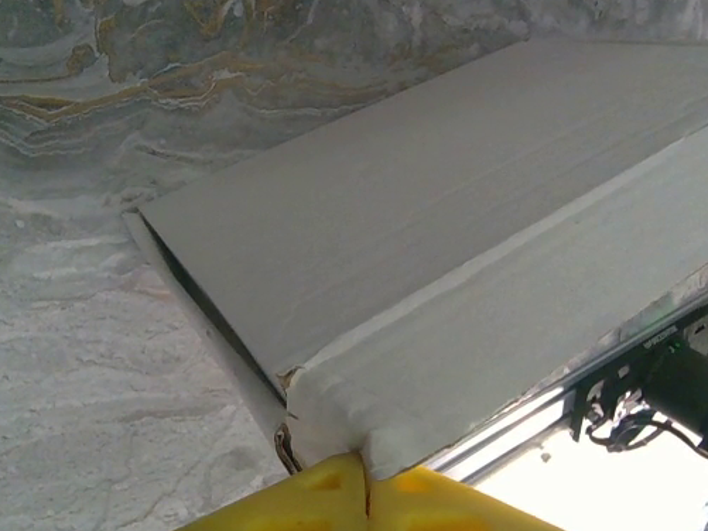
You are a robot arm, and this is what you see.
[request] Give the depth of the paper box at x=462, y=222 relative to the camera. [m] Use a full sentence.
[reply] From the look of it, the paper box at x=462, y=222 is 0.118 meters from the camera.
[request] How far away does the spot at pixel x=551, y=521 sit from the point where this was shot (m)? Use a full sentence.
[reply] The camera is separated from the spot at pixel x=551, y=521 by 0.526 meters.
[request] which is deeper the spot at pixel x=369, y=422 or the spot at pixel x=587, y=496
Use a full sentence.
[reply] Looking at the spot at pixel x=369, y=422 and the spot at pixel x=587, y=496, the one further back is the spot at pixel x=587, y=496.
